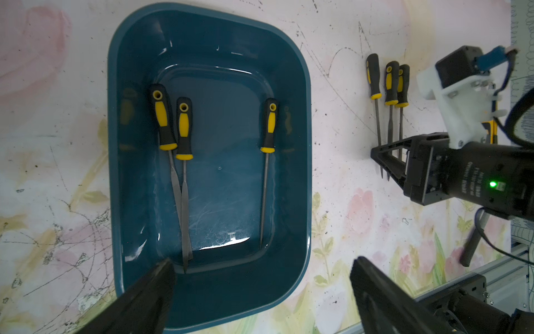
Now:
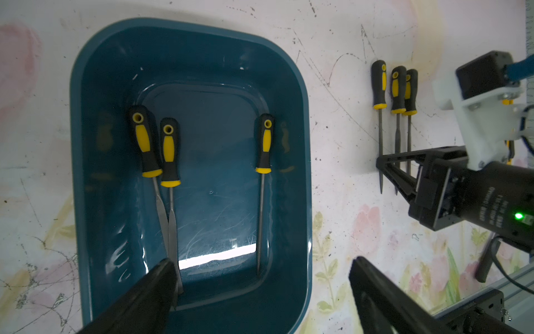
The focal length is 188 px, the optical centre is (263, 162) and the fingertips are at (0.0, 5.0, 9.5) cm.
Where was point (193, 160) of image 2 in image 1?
[204, 138]
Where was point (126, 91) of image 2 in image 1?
[147, 70]
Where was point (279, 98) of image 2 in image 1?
[284, 84]
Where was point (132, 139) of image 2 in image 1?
[151, 114]
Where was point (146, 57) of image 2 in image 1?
[168, 39]
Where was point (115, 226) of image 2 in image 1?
[136, 194]
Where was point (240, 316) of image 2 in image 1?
[244, 280]
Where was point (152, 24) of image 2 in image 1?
[177, 8]
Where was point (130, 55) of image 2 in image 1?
[155, 37]
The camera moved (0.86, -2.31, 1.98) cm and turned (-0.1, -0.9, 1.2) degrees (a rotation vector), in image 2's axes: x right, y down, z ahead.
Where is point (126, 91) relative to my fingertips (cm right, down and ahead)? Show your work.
In image 1: (147, 70)
Lens distortion: small
Without the rotation = (147, 70) rotated by (0.1, 0.9, -1.2) degrees = (149, 73)
Disparity in x = 149 − 126 = 23 px
Pixels from centre = 149 − 263 = -114 px
Depth = (focal length × move right − pixels from centre × move ahead) / disparity = (188 × 0.86 − (-114) × 1.98) / 23 = (161.68 − (-225.72)) / 23 = 387.4 / 23 = 16.8 cm
Right of the camera ≈ -12.2 cm
Down from the camera ≈ -6.0 cm
Offset = (right, down, depth) − fingertips = (-12.2, -6.0, 16.8) − (0.0, 5.0, 9.5) = (-12.2, -11.0, 7.3) cm
Between the fingers? no
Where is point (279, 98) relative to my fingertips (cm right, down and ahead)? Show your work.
In image 1: (284, 84)
Lens distortion: small, but non-square pixels can throw off triangulation
Estimated depth ≈ 19.1 cm
Right of the camera ≈ 1.7 cm
Down from the camera ≈ -6.1 cm
Offset = (right, down, depth) − fingertips = (1.7, -6.1, 19.1) − (0.0, 5.0, 9.5) = (1.7, -11.1, 9.6) cm
Between the fingers? no
